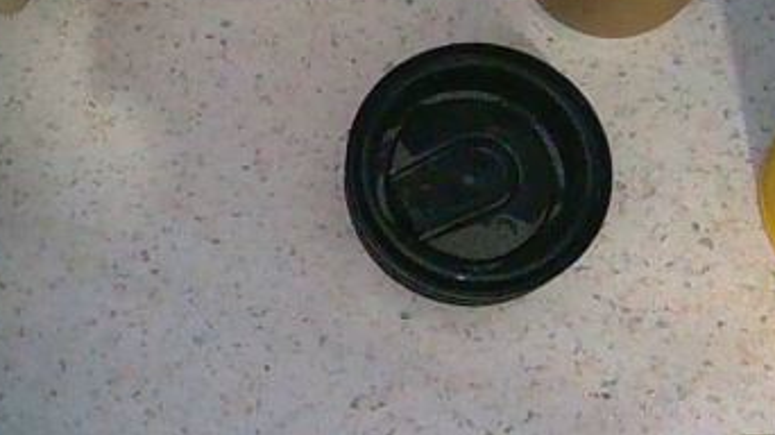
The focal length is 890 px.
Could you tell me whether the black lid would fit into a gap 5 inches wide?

yes

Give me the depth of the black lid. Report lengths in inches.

12 inches

